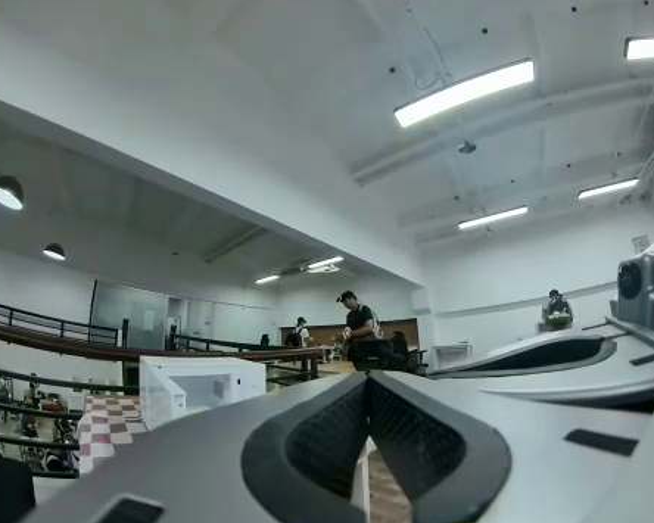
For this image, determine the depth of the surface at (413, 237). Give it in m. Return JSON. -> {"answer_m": 4.99}
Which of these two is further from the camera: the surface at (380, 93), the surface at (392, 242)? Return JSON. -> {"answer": "surface at (392, 242)"}
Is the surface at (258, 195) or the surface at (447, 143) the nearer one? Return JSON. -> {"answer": "surface at (258, 195)"}
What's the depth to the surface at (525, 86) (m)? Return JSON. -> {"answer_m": 1.56}
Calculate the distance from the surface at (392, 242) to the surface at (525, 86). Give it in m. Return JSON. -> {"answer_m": 3.19}
